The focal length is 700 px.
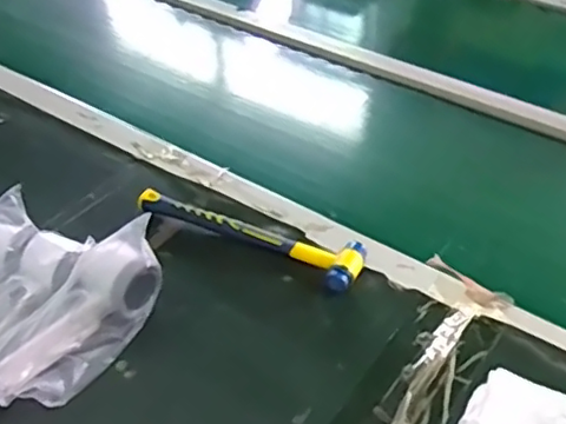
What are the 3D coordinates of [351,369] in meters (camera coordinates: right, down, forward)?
(0.059, 0.136, 0.603)

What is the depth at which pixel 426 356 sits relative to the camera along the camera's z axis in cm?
60.5

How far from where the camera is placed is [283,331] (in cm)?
63.8

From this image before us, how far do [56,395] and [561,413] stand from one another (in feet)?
1.281

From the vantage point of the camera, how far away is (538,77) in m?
2.040

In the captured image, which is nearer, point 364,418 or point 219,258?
point 364,418

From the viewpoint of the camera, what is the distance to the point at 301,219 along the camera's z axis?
749 mm

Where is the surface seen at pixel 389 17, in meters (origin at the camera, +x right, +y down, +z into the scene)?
(0.297, -0.543, 1.949)

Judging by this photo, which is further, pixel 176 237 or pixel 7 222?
pixel 176 237

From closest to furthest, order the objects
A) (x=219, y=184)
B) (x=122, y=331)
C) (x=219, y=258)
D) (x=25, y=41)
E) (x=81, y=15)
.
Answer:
1. (x=122, y=331)
2. (x=219, y=258)
3. (x=219, y=184)
4. (x=81, y=15)
5. (x=25, y=41)

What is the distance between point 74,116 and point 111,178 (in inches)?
5.69

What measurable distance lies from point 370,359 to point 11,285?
1.048 feet

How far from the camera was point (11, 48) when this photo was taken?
5.263 feet

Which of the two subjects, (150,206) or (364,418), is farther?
(150,206)

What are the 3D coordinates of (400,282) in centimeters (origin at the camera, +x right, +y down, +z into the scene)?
(11.3, 6.8, 67.5)

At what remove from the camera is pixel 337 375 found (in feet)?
1.967

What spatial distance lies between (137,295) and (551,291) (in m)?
0.393

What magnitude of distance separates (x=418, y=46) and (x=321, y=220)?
1399 millimetres

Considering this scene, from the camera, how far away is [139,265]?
2.040 feet

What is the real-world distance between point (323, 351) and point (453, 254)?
182 millimetres

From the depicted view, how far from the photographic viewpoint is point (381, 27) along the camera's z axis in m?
1.964

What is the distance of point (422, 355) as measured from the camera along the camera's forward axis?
607 millimetres

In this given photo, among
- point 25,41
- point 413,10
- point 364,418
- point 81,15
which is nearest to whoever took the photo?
point 364,418
